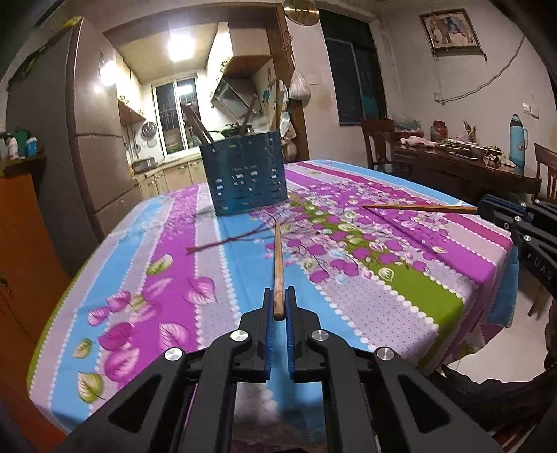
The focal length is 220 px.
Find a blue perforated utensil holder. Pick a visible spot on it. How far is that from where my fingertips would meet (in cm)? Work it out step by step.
Where the fingertips would meet: pixel (277, 293), depth ≈ 13.1 cm
Blue perforated utensil holder: pixel (244, 169), depth ≈ 36.5 cm
Forward = object depth − fingertip depth = 36.5 − 13.1 = 23.4 cm
Right of the fingertips ≈ -5.8 cm
Down from the fingertips ≈ -15.5 cm
Total distance = √(forward² + right² + down²) = √(23.4² + (-5.8)² + (-15.5)²) = 28.7 cm
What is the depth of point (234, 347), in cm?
7.2
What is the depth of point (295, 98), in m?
1.394
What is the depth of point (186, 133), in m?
3.106
